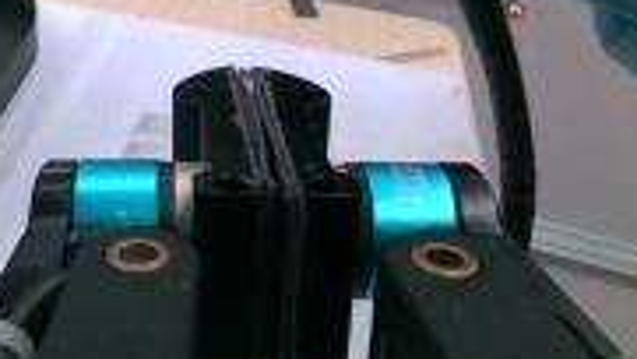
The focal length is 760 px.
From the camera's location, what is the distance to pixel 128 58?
1.741 ft

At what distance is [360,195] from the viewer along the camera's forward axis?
0.251 feet

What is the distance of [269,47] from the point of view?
0.584 meters

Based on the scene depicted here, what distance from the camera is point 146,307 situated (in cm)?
6.1

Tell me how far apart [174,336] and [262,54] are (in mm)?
529

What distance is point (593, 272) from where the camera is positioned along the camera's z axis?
1.472 m

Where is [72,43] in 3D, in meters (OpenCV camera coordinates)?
(-0.179, -0.098, 0.531)

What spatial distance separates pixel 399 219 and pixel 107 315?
0.031 m

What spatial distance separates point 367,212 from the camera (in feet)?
0.256

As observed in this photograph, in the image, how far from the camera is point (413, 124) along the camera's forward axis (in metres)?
0.547

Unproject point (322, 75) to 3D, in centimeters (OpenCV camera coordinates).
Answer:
(0.1, -7.7, 57.3)

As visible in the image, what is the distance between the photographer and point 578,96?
1942mm

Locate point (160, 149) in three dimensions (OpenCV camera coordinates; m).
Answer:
(-0.097, -0.018, 0.461)

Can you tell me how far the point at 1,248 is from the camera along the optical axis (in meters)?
0.376
